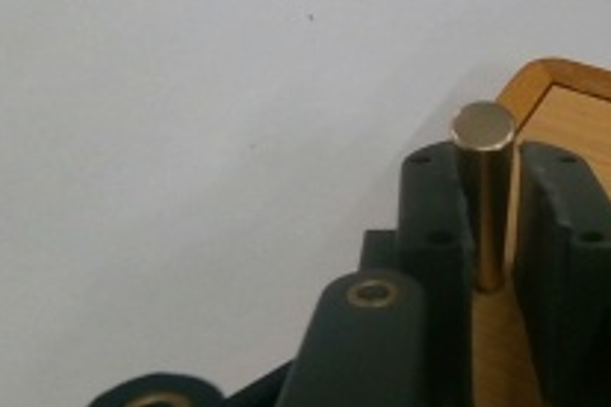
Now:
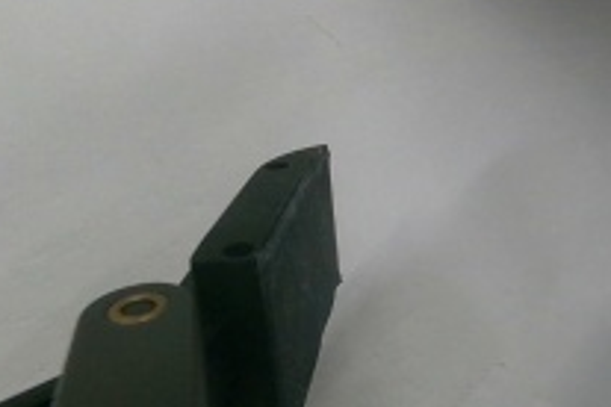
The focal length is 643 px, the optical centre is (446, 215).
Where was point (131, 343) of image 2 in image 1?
on the gripper
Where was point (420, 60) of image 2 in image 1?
out of view
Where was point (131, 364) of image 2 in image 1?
on the gripper
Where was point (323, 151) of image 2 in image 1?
on the gripper
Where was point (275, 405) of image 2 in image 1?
on the gripper
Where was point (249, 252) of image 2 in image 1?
on the gripper
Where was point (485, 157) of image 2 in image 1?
out of view
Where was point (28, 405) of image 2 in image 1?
on the gripper
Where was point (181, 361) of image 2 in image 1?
on the gripper
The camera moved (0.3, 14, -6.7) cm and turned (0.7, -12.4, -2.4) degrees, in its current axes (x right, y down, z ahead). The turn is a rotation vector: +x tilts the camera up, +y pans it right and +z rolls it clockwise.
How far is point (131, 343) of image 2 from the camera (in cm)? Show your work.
Match in image 1: it moves with the camera, so can't triangulate
Depth by eye: about 6.6 cm
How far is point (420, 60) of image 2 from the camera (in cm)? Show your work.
Match in image 1: out of view, so can't triangulate
Depth by eye: about 15.7 cm
